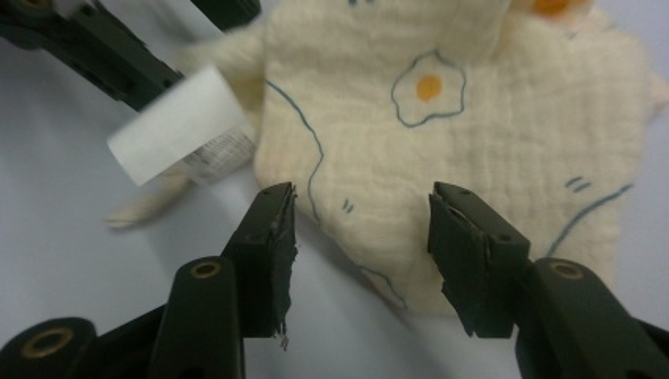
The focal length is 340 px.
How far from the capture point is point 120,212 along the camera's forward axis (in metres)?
0.133

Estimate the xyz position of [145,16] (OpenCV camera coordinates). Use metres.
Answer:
(-0.103, -0.094, 0.186)

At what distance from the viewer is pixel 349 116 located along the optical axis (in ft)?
0.365

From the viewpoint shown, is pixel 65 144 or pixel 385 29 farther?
pixel 65 144

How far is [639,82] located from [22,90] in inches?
9.67

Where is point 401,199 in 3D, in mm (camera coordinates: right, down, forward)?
(19, 3, 99)

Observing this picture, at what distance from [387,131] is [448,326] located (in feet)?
0.227

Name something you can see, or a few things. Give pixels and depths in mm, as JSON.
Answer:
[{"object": "white paper label", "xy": [177, 125], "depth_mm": 113}]

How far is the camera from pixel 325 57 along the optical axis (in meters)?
0.115

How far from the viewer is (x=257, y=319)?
0.069 metres

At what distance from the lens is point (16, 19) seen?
0.315 feet

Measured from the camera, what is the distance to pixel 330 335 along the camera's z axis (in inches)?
4.53

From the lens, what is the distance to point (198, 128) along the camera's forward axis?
0.381ft

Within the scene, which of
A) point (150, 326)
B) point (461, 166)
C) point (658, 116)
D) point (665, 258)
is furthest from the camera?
point (658, 116)

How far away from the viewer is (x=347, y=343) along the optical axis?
0.375 ft

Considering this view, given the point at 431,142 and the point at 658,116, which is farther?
the point at 658,116

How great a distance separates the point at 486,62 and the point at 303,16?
0.065 metres

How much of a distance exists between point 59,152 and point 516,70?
0.603 feet
